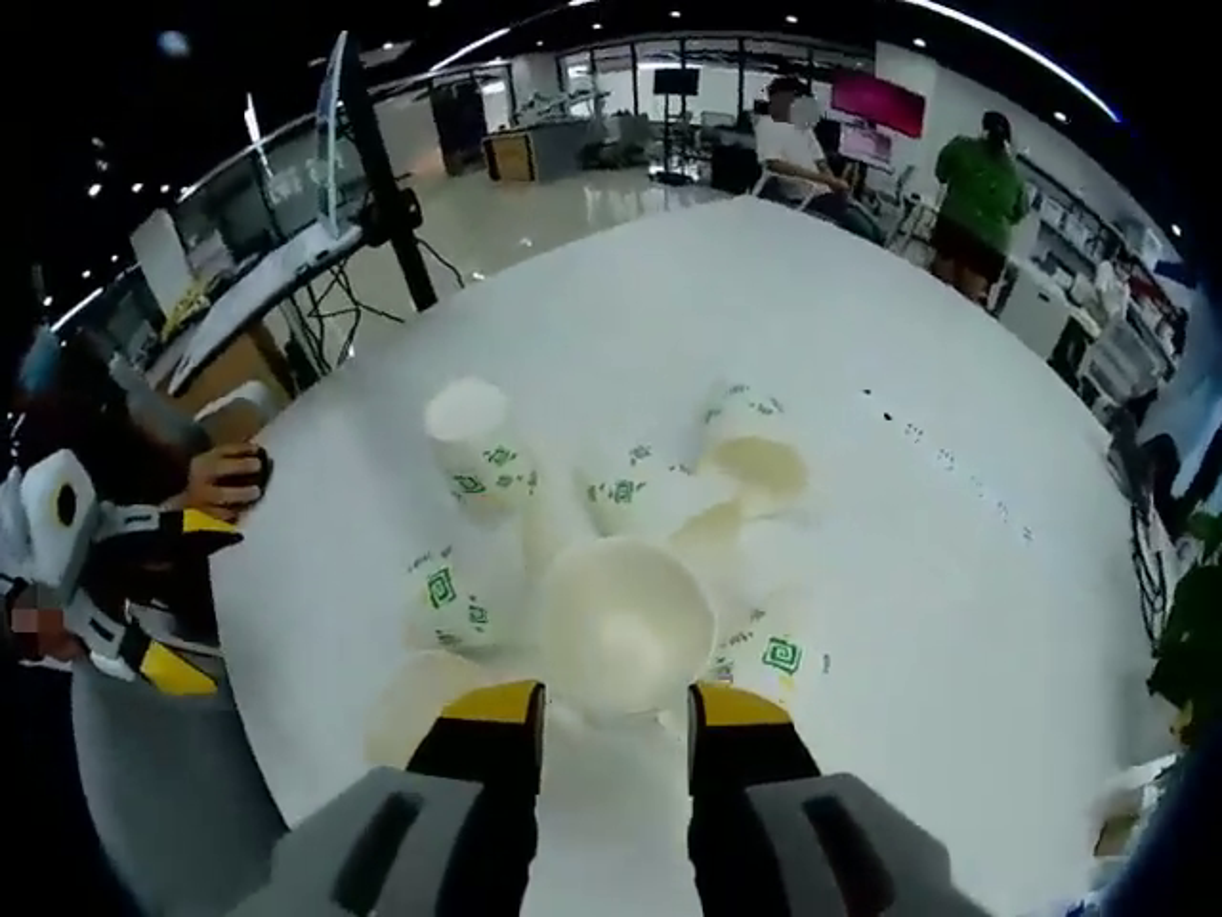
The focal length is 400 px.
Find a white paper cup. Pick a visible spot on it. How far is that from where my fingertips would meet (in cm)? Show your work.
Where the fingertips would meet: pixel (646, 654), depth ≈ 12.8 cm
White paper cup: pixel (625, 616), depth ≈ 15.5 cm
Forward = object depth - fingertip depth = 15.5 - 12.8 = 2.7 cm
Right of the fingertips ≈ -0.6 cm
Down from the fingertips ≈ -0.5 cm
Distance = sqrt(forward^2 + right^2 + down^2) = sqrt(2.7^2 + (-0.6)^2 + (-0.5)^2) = 2.8 cm
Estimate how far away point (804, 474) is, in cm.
22.7
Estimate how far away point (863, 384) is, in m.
0.345
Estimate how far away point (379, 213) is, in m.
0.365
